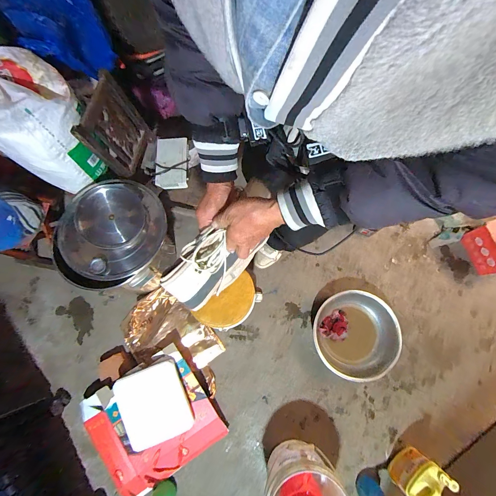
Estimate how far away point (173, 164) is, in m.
1.03
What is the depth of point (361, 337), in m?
1.08
